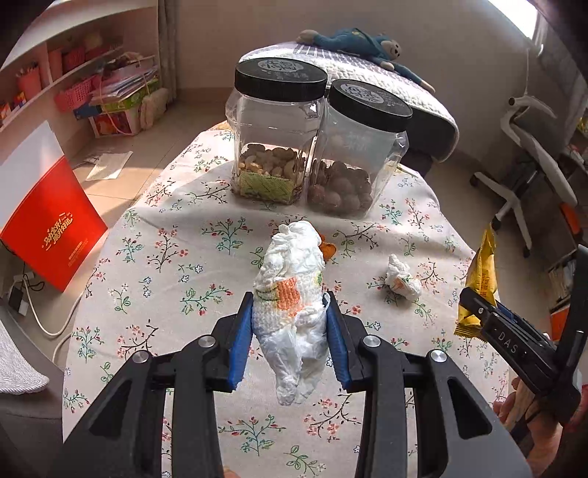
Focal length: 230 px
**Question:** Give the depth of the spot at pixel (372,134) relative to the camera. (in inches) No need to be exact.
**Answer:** 8in.

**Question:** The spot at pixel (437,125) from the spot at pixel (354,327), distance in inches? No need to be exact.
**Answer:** 22in.

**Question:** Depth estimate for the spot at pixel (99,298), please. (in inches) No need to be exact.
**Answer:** 7in.

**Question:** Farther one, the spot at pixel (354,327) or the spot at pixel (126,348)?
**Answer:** The spot at pixel (126,348).

